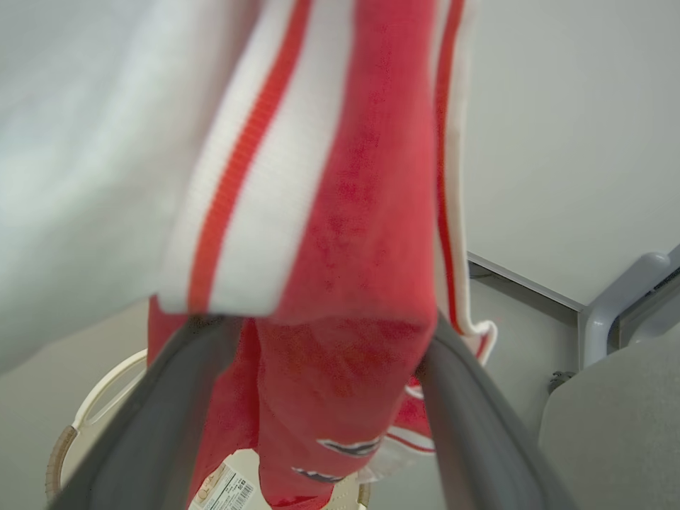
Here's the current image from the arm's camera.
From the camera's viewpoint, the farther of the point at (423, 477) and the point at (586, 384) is the point at (423, 477).
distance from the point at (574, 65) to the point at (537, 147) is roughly 12.1 cm
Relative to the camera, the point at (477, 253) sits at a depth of 72.2 cm.
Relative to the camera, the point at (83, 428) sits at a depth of 34.1 cm.
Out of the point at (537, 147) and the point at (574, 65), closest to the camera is the point at (574, 65).
